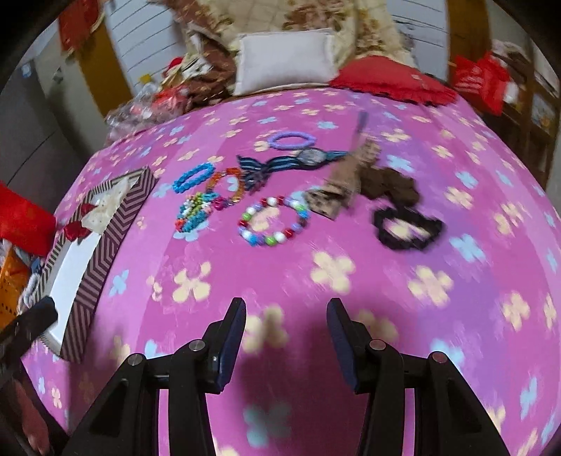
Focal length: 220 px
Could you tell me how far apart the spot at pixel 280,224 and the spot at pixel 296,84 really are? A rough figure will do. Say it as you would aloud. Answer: seventy-three centimetres
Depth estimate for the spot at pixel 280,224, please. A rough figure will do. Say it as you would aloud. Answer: twenty-two centimetres
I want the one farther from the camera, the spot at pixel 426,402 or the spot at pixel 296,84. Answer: the spot at pixel 296,84
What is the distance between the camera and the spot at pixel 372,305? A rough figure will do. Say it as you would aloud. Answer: sixteen centimetres
